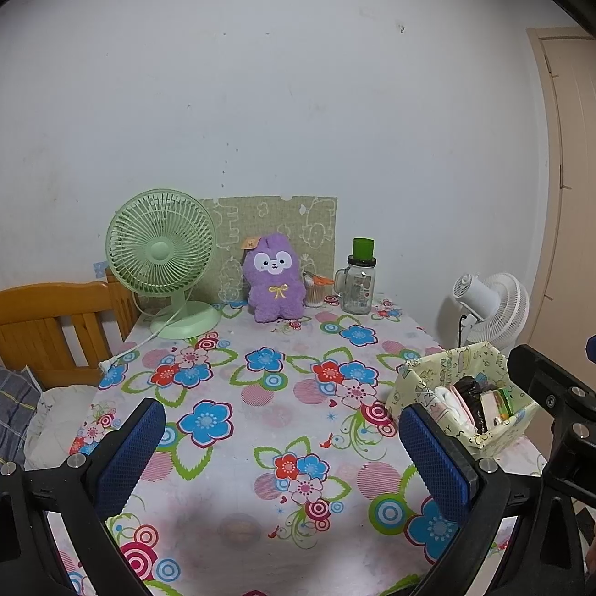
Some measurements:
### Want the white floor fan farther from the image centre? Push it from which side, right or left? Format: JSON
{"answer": "left"}

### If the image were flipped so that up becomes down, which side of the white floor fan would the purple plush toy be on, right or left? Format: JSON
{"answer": "left"}

